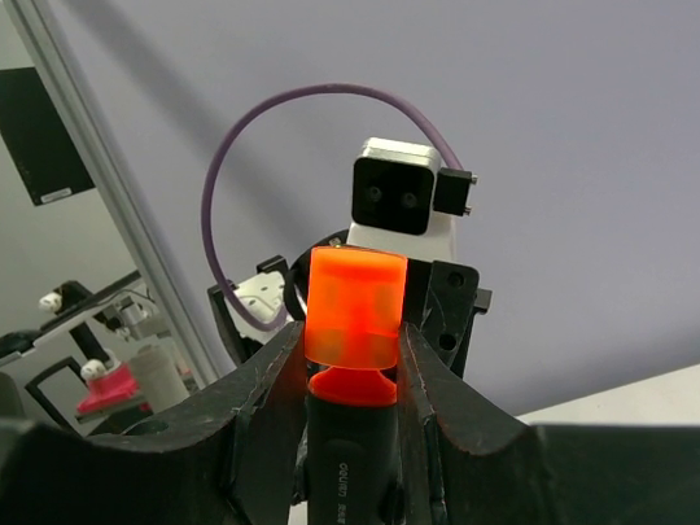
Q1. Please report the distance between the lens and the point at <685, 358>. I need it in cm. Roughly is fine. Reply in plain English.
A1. The z-distance from the camera to the point at <685, 358> is 76 centimeters.

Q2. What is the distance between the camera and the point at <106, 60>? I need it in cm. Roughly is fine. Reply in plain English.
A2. By my estimate, the point at <106, 60> is 70 centimeters from the camera.

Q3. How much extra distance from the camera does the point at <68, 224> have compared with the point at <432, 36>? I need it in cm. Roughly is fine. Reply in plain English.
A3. The extra depth of the point at <68, 224> over the point at <432, 36> is 136 centimeters.

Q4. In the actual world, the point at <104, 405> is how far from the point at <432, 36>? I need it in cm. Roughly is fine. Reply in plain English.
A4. The 3D distance between the point at <104, 405> and the point at <432, 36> comes to 121 centimeters.

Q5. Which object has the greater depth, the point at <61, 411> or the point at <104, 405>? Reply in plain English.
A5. From the camera's viewpoint, the farther of the point at <61, 411> and the point at <104, 405> is the point at <61, 411>.

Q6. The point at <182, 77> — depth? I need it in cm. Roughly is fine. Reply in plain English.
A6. The point at <182, 77> is at a depth of 70 centimeters.

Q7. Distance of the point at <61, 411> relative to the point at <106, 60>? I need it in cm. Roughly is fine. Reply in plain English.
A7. The direct distance between the point at <106, 60> and the point at <61, 411> works out to 159 centimeters.

